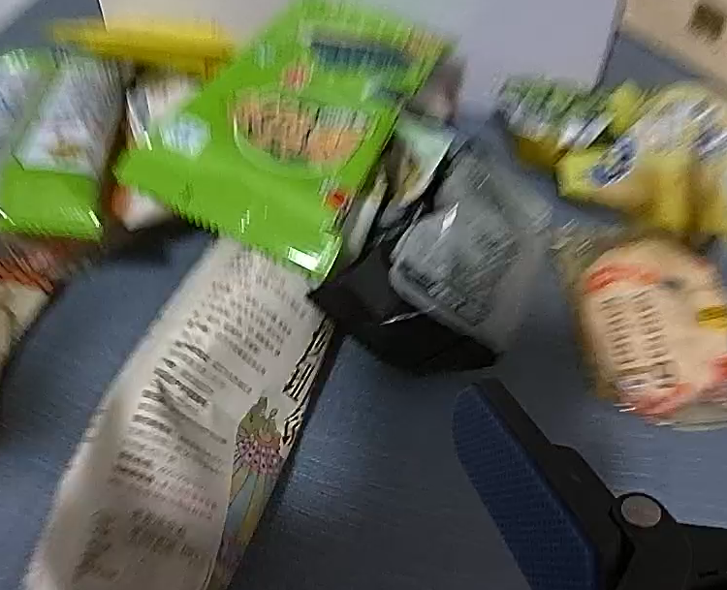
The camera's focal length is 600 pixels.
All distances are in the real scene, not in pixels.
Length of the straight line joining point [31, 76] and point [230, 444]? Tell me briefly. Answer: The Euclidean distance from point [31, 76] to point [230, 444] measures 19.7 centimetres.
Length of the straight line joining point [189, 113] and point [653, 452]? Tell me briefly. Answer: The Euclidean distance from point [189, 113] to point [653, 452] measures 21.7 centimetres.
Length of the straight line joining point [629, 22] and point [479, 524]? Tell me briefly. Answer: The Euclidean distance from point [629, 22] to point [479, 524] measures 33.3 centimetres.
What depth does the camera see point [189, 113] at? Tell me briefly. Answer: Looking through the camera, point [189, 113] is about 19.1 centimetres away.
